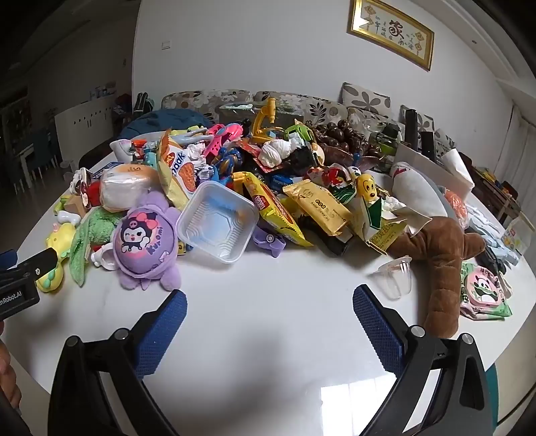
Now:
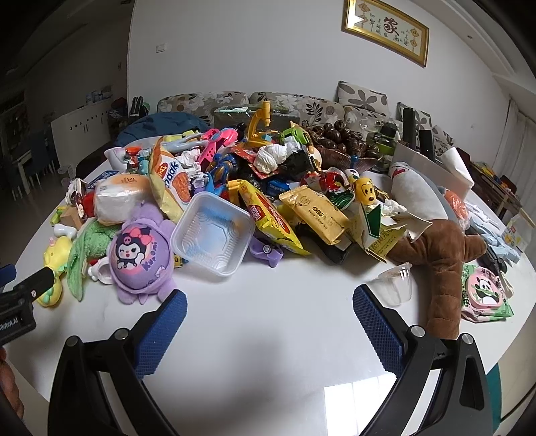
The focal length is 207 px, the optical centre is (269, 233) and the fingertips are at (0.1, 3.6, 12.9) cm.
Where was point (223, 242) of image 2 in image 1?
[226, 231]
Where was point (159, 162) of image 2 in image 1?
[167, 151]
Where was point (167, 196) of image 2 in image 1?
[173, 184]
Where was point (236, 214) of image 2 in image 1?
[241, 203]
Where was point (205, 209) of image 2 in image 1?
[210, 198]
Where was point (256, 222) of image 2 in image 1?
[260, 211]
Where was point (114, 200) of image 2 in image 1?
[121, 187]
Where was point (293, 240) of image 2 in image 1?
[296, 230]
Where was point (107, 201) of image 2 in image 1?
[114, 187]
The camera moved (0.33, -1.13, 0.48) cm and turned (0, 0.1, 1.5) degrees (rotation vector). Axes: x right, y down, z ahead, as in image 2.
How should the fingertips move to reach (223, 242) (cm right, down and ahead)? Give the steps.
In image 1: (226, 231)
Lens distortion: small
Corrected for the turn = (226, 231) rotated by (0, -0.1, -1.5) degrees = (226, 232)
Disparity in y = 232 - 242 = -10 px
Pixels from centre = 232 - 233 = -1 px
Depth = (focal length * move down - pixels from centre * move ahead) / disparity = (207 * (-1.13) - (-1) * 0.48) / (-10) = (-233.91 - (-0.48)) / (-10) = -233.43 / (-10) = 23.3 cm
Right of the camera ~ -5.4 cm
Down from the camera ~ 1.1 cm
From the fingertips = (right, down, depth) - fingertips = (-5.4, 1.1, 23.3) - (0.1, 3.6, 12.9) = (-5.5, -2.5, 10.4) cm
Would closing now pinch that exact spot? no
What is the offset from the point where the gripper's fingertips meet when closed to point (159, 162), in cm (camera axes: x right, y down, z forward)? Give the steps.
In image 1: (167, 151)
Lens distortion: too large to triangulate
Depth by eye ~ 20.6 cm
Right of the camera ~ -12.9 cm
Down from the camera ~ -8.3 cm
From the fingertips = (right, down, depth) - fingertips = (-12.9, -8.3, 20.6) - (0.1, 3.6, 12.9) = (-13.0, -11.9, 7.7) cm
Would closing now pinch that exact spot? no
